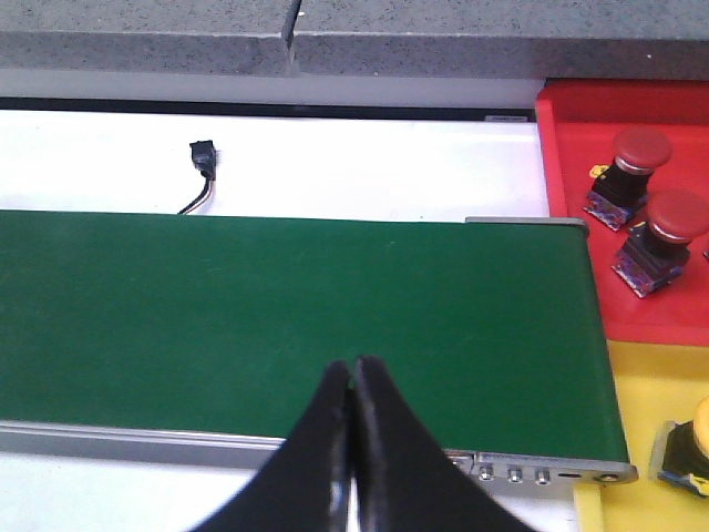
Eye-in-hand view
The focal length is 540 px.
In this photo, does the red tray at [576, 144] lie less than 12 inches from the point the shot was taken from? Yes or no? no
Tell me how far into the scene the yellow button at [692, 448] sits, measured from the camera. approximately 11.6 inches
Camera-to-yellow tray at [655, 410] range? approximately 13.8 inches
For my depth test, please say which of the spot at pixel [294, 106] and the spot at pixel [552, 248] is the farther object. the spot at pixel [294, 106]
